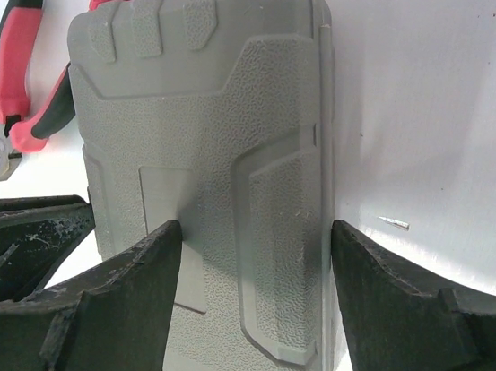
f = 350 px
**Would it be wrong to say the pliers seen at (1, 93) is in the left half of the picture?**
no

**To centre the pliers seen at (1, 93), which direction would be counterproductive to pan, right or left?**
right

